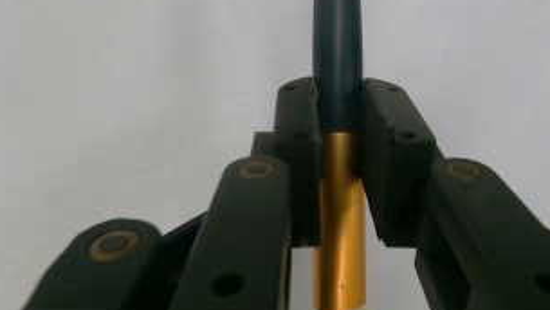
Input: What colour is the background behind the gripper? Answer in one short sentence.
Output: The background is a pale greyish white.
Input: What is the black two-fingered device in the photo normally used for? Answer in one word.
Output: Gripping
Input: Taking depth into account, what's the distance between the gold collar at x=338, y=231 and the surface at x=242, y=92?
Output: 75 mm
Input: I wonder if the gold collar at x=338, y=231 is further away from the camera than the surface at x=514, y=116.
Output: no
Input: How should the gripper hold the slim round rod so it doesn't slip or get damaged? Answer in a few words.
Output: Grip it firmly but gently.
